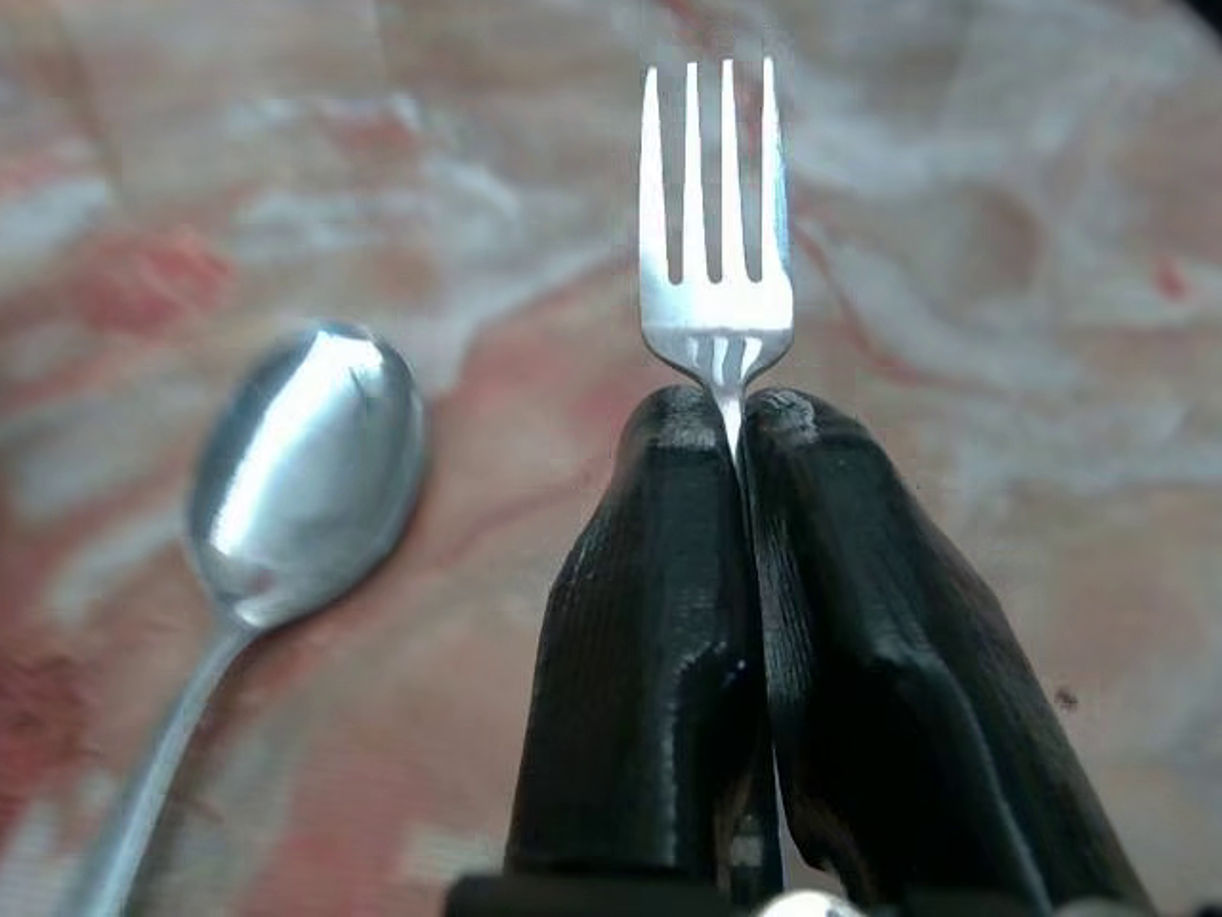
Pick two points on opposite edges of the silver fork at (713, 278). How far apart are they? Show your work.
True size ≈ 2.2 cm
Edge pixels: (640, 278), (789, 278)
Size in pixels = 789 − 640 = 149 px
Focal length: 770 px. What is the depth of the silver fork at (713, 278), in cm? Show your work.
Distance from the camera = focal length × true size / size in pixels = 770 × 2.2 / 149 = 11.4 cm
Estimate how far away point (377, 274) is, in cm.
19.4
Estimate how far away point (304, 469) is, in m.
0.152
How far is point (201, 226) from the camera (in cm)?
20.6
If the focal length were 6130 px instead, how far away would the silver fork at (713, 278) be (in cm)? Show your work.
Distance from the camera = focal length × true size / size in pixels = 6130 × 2.2 / 149 = 90.5 cm
